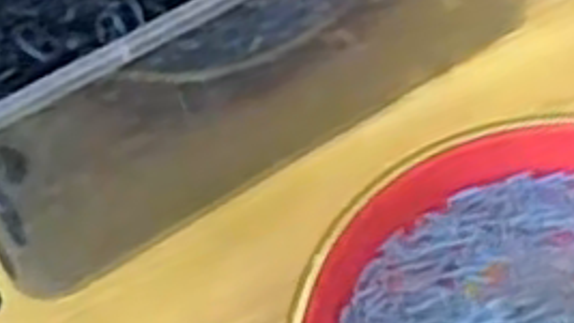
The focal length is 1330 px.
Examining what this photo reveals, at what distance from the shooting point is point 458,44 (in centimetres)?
56.5

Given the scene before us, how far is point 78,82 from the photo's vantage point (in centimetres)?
38.5

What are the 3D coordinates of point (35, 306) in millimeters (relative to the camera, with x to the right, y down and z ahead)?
(-94, 54, 495)

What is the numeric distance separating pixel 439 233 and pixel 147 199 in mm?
113

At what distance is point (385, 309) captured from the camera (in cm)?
48.6

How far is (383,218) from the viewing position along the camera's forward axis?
19.97 inches

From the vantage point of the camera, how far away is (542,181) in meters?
0.52

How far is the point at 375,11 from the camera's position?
571mm

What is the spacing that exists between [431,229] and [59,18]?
0.561 ft

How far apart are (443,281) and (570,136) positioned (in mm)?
82

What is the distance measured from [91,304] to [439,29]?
7.53 inches

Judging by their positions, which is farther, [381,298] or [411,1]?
[411,1]

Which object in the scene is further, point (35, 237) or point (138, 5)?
point (138, 5)

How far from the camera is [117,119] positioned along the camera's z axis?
1.662ft

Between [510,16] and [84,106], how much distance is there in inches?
7.54

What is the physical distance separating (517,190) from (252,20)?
0.443 feet

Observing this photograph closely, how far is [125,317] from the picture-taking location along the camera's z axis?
1.630ft

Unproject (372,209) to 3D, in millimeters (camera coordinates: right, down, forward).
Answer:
(33, 19, 508)

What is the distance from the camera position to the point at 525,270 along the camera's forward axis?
1.640 feet

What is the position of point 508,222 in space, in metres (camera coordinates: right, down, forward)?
(0.085, 0.024, 0.510)
